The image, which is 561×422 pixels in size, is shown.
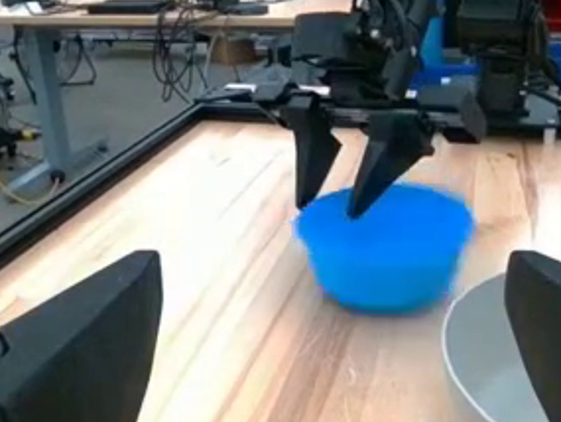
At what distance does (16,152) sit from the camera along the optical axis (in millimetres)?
3294

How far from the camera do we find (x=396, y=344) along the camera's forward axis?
394 mm

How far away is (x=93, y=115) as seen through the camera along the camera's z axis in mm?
3632

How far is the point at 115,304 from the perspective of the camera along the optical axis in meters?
0.085

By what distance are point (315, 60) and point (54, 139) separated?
9.235ft

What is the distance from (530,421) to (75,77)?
4.539m

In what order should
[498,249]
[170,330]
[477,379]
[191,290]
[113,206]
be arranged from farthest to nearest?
[113,206]
[498,249]
[191,290]
[170,330]
[477,379]

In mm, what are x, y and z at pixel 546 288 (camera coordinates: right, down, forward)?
(39, 11, 94)

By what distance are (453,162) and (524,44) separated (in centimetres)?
15.0

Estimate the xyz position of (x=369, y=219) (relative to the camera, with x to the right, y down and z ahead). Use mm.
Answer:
(65, 6, 470)

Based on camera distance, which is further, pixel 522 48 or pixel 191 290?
pixel 522 48

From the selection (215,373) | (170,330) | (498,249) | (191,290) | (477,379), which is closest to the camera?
(477,379)

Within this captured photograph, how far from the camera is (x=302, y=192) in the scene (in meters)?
0.484

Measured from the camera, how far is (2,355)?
6.9 cm

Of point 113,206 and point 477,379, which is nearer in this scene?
point 477,379

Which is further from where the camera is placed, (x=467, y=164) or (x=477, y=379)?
(x=467, y=164)

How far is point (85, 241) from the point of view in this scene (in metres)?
0.540

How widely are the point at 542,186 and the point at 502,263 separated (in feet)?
0.528

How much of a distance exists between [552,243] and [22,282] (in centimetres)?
40.9

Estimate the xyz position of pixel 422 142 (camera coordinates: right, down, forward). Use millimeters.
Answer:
(101, -49, 455)

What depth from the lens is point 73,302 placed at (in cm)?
8.4

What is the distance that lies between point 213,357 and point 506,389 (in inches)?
6.57

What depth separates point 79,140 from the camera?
3.253 meters
